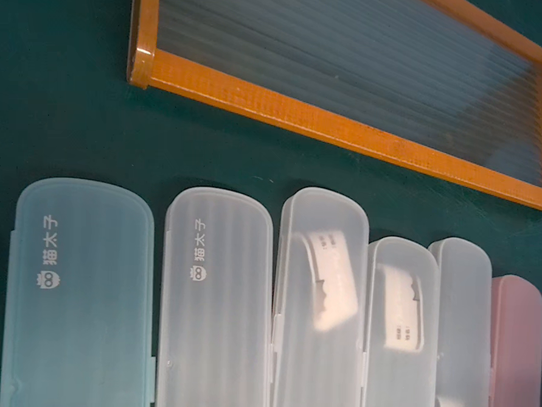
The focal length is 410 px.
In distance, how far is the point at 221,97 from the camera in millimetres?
287

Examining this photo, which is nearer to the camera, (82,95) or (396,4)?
(82,95)

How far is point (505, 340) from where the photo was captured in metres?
0.38

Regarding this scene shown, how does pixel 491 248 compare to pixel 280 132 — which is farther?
pixel 491 248

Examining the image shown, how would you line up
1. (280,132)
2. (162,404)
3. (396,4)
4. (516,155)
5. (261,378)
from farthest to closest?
(516,155) > (396,4) > (280,132) > (261,378) > (162,404)

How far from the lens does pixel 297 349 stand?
27.9 centimetres

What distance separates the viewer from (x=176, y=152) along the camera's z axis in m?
0.28

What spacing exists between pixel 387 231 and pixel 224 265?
161 mm

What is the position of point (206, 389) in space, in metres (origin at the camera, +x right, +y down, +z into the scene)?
(-0.040, 0.108, 0.241)

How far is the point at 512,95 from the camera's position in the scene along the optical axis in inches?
18.17

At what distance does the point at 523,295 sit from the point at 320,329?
0.25 metres

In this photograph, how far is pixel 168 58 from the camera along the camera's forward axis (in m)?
0.27

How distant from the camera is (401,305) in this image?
32.9 centimetres

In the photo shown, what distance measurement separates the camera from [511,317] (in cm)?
39.3

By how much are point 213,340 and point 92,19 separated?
204 millimetres

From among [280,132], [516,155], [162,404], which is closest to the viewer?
[162,404]

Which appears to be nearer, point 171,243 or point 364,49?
point 171,243

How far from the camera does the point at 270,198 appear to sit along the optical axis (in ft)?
1.01

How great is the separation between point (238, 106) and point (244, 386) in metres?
0.18

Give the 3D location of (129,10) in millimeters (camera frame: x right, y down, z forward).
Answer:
(-93, -116, 289)

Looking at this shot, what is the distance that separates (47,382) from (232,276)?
11.7cm

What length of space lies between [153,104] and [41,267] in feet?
0.40

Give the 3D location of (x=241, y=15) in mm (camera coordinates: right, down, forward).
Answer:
(-21, -125, 321)
